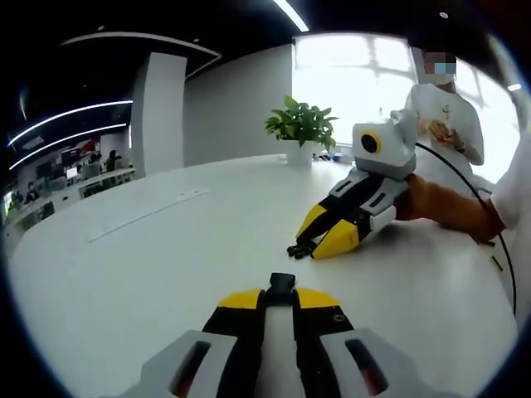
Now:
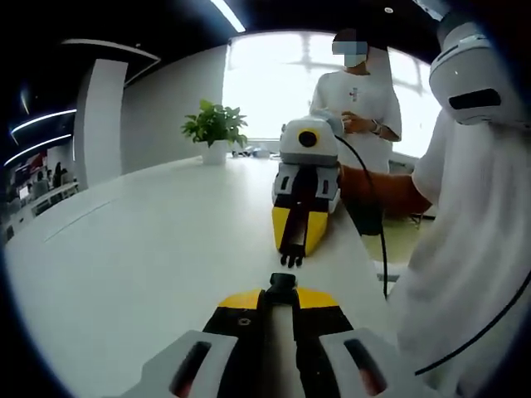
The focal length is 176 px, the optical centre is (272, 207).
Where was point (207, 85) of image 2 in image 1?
[274, 84]
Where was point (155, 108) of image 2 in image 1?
[220, 103]
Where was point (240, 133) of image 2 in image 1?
[331, 135]
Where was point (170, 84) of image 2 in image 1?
[235, 80]
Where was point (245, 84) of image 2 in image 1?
[314, 86]
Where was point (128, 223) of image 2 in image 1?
[249, 239]
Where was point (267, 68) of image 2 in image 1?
[336, 70]
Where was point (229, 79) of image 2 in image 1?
[297, 79]
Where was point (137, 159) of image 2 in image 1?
[199, 152]
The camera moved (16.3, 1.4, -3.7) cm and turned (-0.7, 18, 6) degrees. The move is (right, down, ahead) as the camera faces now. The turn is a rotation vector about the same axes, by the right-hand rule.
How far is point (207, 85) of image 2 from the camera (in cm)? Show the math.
Match in image 1: (274, 84)
Lens distortion: too large to triangulate
Depth by eye ≈ 191.8 cm
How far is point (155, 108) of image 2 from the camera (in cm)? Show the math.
Match in image 1: (220, 103)
Lens distortion: too large to triangulate
Depth by eye ≈ 205.0 cm
